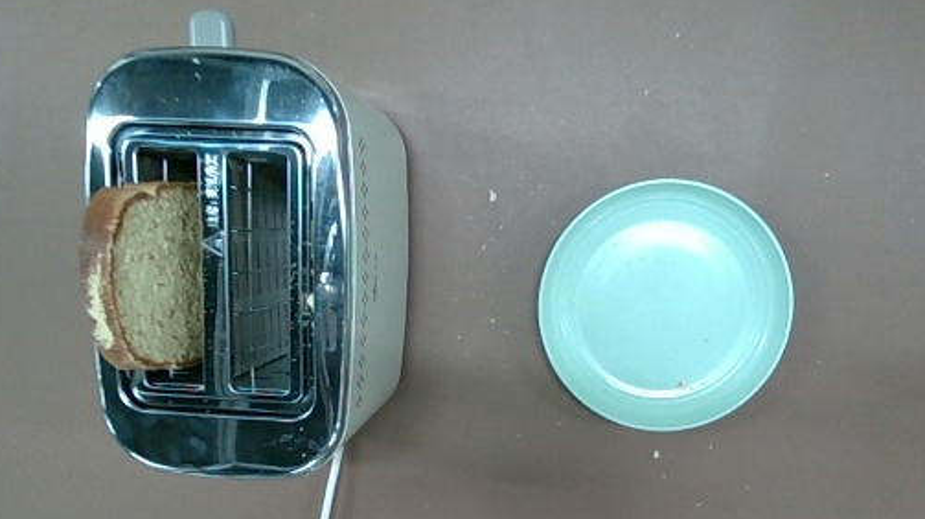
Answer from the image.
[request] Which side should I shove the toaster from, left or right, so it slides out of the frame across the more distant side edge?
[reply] left
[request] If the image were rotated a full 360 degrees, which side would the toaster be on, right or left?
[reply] left
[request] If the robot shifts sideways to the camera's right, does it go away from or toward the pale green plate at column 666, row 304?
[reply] toward
